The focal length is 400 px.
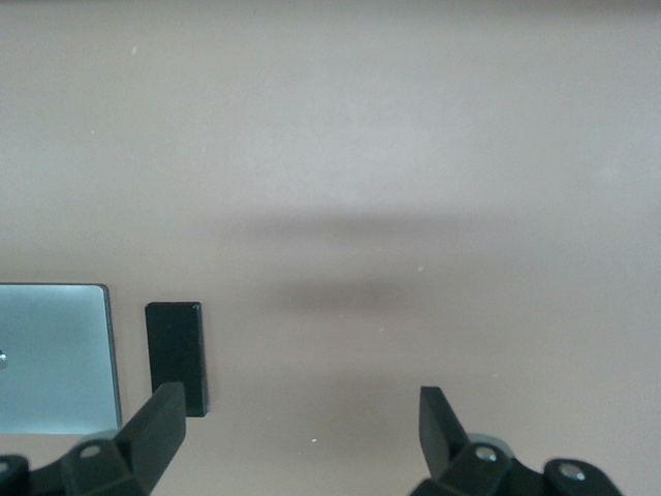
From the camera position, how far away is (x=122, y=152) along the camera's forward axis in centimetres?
50.0

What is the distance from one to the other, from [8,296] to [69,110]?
259 mm

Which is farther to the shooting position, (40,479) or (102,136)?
(102,136)

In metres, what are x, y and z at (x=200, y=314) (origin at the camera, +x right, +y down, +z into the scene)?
(-0.174, 0.086, 0.525)

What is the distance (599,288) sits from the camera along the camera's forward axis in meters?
0.504

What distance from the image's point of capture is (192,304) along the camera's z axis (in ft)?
1.709

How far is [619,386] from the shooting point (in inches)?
20.52

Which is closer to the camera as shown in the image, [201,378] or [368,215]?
[368,215]

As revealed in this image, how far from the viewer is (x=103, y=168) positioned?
504 mm

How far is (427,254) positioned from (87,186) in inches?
17.43

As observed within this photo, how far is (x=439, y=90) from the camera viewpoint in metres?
0.477

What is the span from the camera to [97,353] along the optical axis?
534mm

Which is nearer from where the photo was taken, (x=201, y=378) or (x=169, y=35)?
(x=169, y=35)

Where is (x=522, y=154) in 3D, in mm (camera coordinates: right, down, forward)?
(230, -116, 484)

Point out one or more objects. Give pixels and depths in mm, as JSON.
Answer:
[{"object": "phone", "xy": [177, 346], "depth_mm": 527}]

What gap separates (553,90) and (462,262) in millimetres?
232

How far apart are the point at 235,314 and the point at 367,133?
28.6 cm

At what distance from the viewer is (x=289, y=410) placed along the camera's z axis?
1.780 ft
